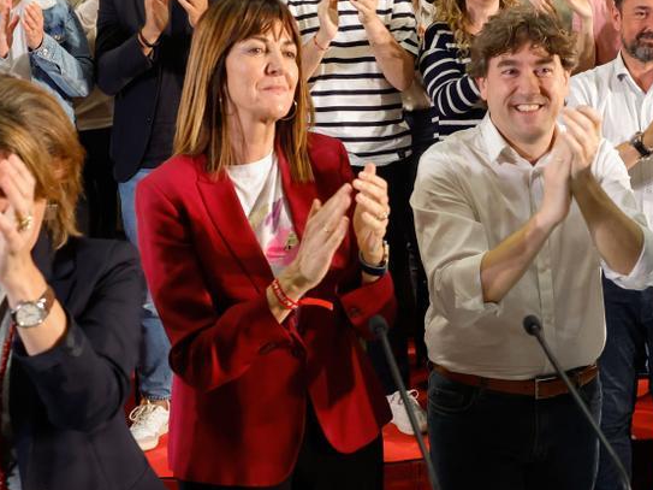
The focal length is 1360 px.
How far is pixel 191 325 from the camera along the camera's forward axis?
2509 mm

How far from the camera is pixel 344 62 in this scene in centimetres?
438

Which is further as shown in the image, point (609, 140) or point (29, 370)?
point (609, 140)

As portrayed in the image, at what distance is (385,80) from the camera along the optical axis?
4406 mm

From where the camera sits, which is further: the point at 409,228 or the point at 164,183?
the point at 409,228

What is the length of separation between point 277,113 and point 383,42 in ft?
5.62

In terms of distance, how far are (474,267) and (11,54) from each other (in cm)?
230

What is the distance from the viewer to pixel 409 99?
4.42 metres

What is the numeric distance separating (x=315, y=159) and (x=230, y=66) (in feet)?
0.81

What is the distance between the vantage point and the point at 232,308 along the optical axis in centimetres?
248

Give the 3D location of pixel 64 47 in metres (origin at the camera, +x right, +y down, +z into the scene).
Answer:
(-0.87, -0.66, 4.65)

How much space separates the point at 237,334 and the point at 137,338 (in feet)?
1.16

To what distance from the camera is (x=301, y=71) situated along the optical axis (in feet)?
8.80

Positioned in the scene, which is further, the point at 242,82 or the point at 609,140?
the point at 609,140

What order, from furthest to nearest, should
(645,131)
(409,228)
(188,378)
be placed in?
(409,228) > (645,131) > (188,378)

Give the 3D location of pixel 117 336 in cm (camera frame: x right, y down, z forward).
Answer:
(-31, 13, 206)

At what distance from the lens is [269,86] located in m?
2.61

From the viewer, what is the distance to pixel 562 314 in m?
2.82

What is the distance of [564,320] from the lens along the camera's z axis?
111 inches

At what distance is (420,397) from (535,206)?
1.63m

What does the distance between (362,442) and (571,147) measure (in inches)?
27.0

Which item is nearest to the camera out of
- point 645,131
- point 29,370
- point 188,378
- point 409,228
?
point 29,370

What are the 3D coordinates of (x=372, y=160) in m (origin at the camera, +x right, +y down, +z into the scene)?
(0.15, -0.27, 4.37)
